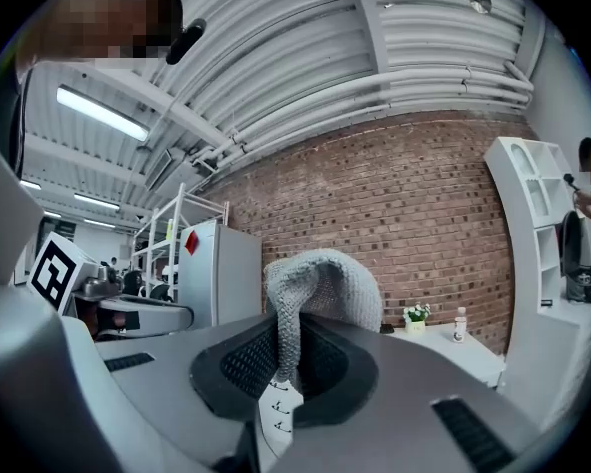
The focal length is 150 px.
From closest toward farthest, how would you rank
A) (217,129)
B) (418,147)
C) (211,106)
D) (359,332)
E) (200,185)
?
1. (359,332)
2. (418,147)
3. (211,106)
4. (217,129)
5. (200,185)

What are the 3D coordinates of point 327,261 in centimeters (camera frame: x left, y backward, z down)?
(-2.0, -9.4, 1.6)

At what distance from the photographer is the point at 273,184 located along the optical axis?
5.073 ft

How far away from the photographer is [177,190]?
2169 mm

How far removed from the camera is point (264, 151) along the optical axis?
5.443 ft

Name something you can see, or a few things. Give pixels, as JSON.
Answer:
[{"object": "cloth", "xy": [320, 282]}]

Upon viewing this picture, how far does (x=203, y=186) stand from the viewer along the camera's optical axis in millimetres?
2144

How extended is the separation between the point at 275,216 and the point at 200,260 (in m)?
0.791

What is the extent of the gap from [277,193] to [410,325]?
153.7 centimetres

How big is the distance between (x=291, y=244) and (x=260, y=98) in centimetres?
160.3

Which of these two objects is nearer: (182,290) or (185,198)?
(182,290)

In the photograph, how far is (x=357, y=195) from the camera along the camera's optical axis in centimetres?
114.7

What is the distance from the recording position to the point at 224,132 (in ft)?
5.323

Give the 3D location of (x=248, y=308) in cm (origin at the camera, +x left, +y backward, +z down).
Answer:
(37.7, -111.8, 58.3)

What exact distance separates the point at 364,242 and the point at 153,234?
2.449 metres

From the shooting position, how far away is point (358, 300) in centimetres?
9.1

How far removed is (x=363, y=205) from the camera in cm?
111.4
